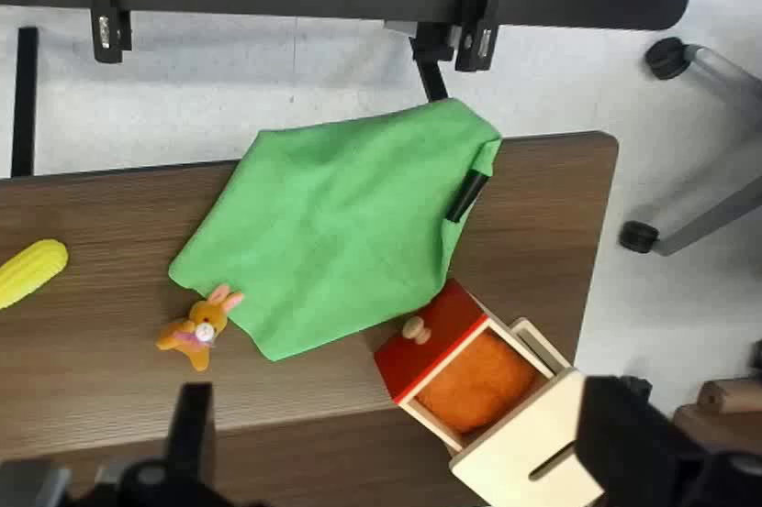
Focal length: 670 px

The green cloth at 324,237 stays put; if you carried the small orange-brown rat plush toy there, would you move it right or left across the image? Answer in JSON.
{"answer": "right"}
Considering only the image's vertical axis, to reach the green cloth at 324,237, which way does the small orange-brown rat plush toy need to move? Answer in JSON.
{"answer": "up"}
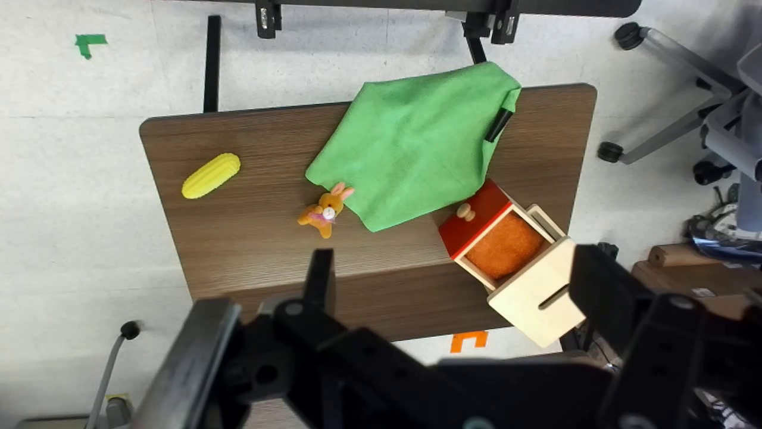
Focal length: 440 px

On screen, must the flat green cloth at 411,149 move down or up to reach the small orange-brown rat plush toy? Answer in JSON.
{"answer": "down"}
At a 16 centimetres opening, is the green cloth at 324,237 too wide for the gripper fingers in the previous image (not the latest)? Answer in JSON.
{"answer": true}
